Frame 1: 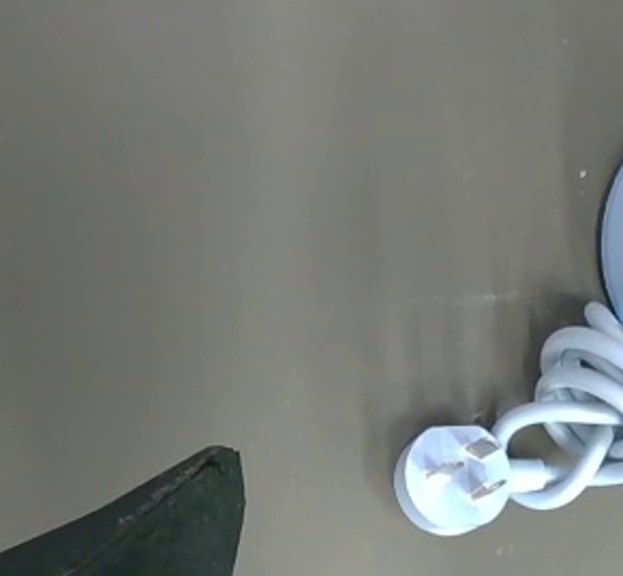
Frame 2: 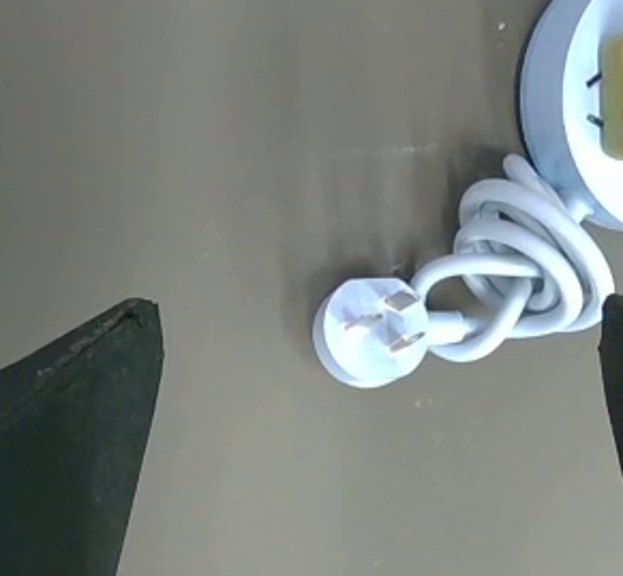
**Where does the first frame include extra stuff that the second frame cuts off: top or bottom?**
Top.

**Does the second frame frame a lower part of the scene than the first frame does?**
Yes.

